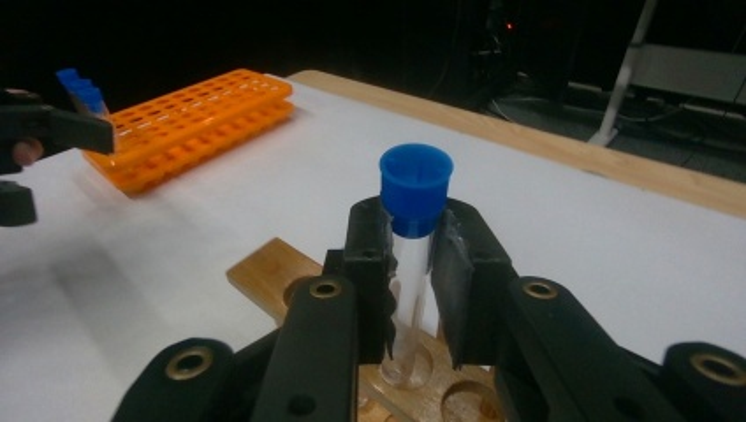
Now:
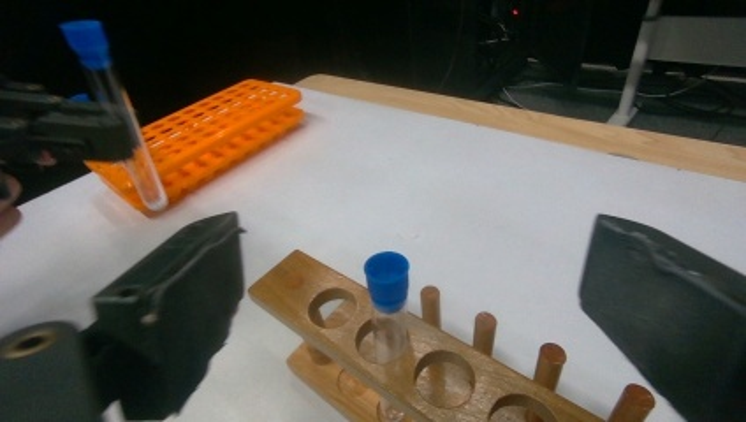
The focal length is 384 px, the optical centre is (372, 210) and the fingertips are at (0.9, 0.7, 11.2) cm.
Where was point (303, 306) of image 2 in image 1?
[279, 291]
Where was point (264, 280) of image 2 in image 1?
[243, 264]
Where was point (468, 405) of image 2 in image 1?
[425, 388]
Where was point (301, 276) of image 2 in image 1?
[279, 263]
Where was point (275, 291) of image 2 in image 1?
[253, 274]
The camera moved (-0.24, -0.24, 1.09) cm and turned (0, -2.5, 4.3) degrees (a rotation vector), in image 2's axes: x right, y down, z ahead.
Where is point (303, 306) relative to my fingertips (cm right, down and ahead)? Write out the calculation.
In image 1: (279, 291)
Lens distortion: small
Corrected for the turn = (279, 291) rotated by (0, 2.5, -4.3) degrees = (303, 296)
Parallax in y = 296 - 306 = -10 px
Pixels from centre = 296 - 210 = 86 px
Depth = (focal length × move down - pixels from centre × move ahead) / parallax = (384 × (-0.24) - 86 × 1.09) / (-10) = (-92.16 - 93.74) / (-10) = -185.9 / (-10) = 18.6 cm
Right of the camera = (x - centre x) × depth / focal length = (303 - 372) × 18.6 / 384 = -3.3 cm
Down from the camera = (y - centre y) × depth / focal length = (306 - 210) × 18.6 / 384 = 4.7 cm
Offset = (right, down, depth) - fingertips = (-3.3, 4.7, 18.6) - (0.9, 0.7, 11.2) = (-4.2, 4.0, 7.4) cm
Between the fingers? no
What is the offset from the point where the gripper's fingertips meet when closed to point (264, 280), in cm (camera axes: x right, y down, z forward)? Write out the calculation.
In image 1: (243, 264)
Lens distortion: small
Corrected for the turn = (243, 264) rotated by (0, 2.5, -4.3) degrees = (266, 272)
Parallax in y = 272 - 280 = -8 px, too small to triangulate
Estimated depth ≈ 19.6 cm
Right of the camera = (x - centre x) × depth / focal length = (264 - 372) × 19.6 / 384 = -5.5 cm
Down from the camera = (y - centre y) × depth / focal length = (280 - 210) × 19.6 / 384 = 3.6 cm
Offset = (right, down, depth) - fingertips = (-5.5, 3.6, 19.6) - (0.9, 0.7, 11.2) = (-6.4, 2.9, 8.4) cm
Between the fingers? no
